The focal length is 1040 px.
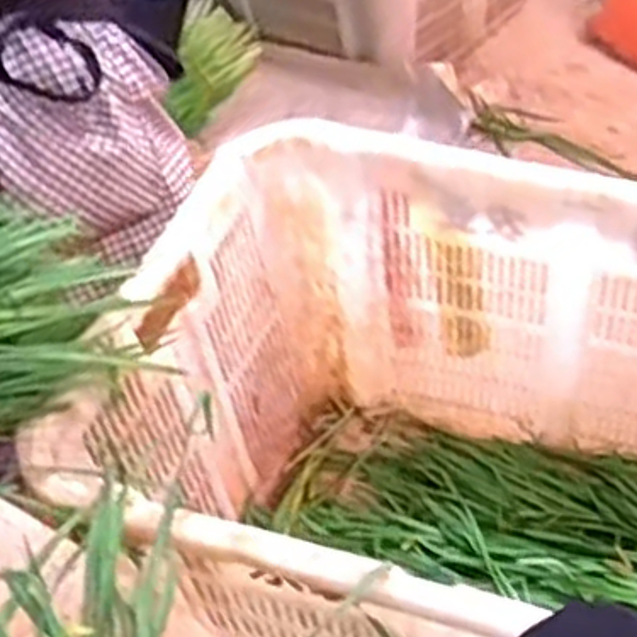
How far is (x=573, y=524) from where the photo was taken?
100.5 cm

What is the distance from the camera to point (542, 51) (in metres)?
1.714

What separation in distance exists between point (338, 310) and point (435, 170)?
226mm

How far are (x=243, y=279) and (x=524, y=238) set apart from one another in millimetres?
272

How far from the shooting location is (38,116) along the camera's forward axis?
102.9 cm

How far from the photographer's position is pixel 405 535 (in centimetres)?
98.1

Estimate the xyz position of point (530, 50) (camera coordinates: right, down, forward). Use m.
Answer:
(0.343, -0.424, 1.711)

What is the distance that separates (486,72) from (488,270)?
0.694m

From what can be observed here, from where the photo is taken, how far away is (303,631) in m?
0.800

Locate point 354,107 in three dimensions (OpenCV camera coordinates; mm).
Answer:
(60, -315, 1656)

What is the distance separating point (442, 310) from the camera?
1094mm

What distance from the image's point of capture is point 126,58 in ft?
3.545

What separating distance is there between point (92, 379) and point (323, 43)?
0.950m

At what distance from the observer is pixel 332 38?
1627 mm

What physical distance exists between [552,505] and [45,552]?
56.6 cm

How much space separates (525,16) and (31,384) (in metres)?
1.256

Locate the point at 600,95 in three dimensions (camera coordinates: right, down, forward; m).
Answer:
(0.431, -0.335, 1.606)

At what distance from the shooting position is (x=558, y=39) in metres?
1.735
